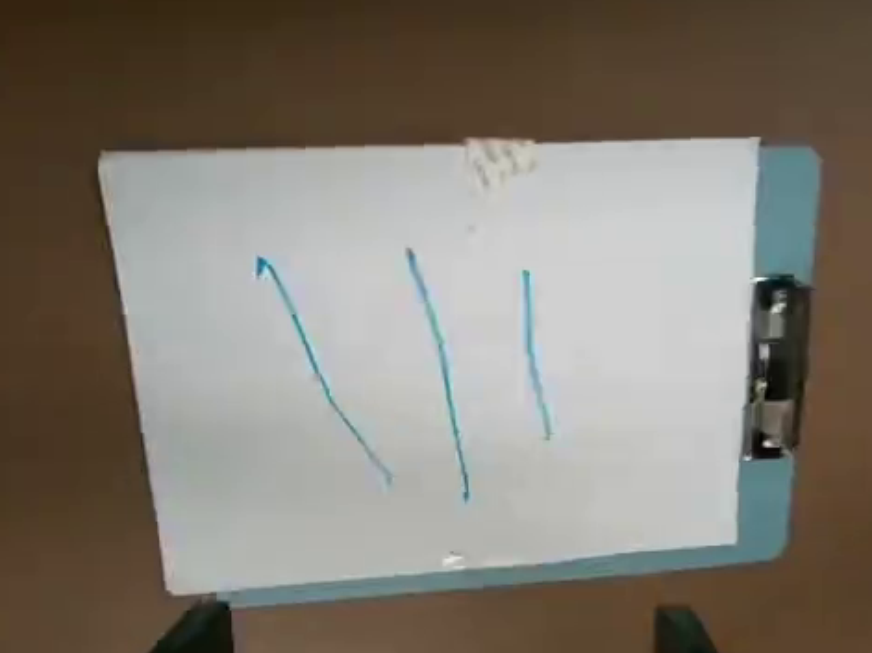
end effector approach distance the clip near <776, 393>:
22.8 cm
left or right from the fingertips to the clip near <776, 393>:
Right
